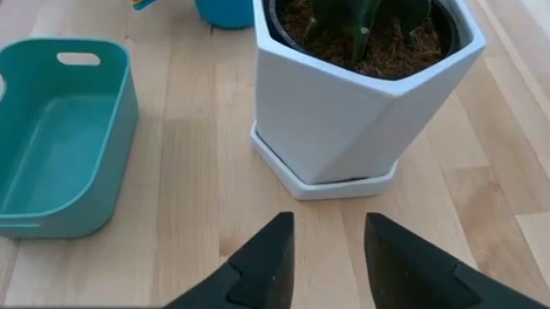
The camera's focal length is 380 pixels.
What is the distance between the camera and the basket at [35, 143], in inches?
About 12.9 inches.
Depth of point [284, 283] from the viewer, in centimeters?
Roughly 7.5 centimeters.
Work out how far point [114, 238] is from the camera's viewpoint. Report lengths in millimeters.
Maybe 283 millimeters.
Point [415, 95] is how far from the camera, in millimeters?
194 millimeters from the camera.
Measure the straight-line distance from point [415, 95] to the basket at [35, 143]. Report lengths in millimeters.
It's about 304 millimeters.
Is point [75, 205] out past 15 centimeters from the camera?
yes
